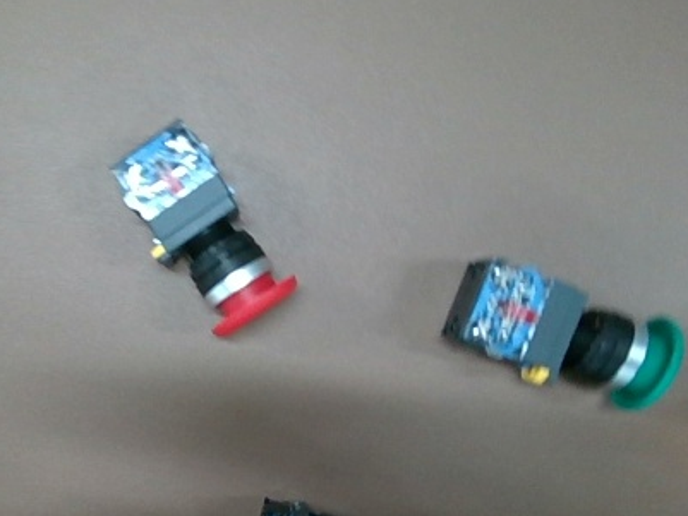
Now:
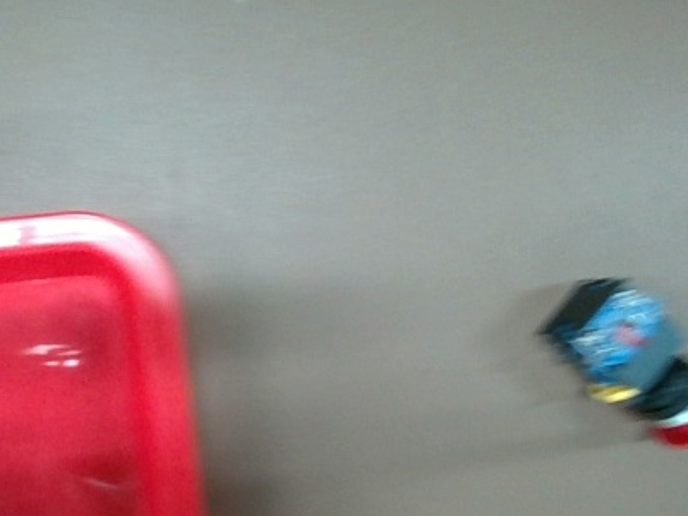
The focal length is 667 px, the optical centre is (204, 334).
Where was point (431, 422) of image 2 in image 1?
out of view
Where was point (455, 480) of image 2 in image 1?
[1, 313]
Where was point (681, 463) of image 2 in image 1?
[259, 376]
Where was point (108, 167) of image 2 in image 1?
out of view
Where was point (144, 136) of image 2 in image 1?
out of view
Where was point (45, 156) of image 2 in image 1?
out of view
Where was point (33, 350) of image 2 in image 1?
out of view
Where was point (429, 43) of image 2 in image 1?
out of view
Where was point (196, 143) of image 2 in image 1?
out of view
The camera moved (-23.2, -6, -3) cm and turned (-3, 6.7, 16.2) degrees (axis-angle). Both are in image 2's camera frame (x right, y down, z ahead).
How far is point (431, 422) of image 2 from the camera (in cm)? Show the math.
Same point in image 1: out of view, so can't triangulate
Depth by eye ≈ 29.4 cm
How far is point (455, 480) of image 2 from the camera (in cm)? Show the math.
Same point in image 1: (1, 313)
Lens distortion: small
Corrected for the turn = (1, 313) rotated by (3, -6.7, -16.2) degrees = (-90, 348)
Disparity in x = -90 - 455 = -545 px
Pixels from centre = -90 - 204 = -294 px
Depth = (focal length × move right - pixels from centre × move ahead) / disparity = (667 × (-23.2) - (-294) × (-3)) / (-545) = (-15474.4 - 882) / (-545) = -16356.4 / (-545) = 30.0 cm
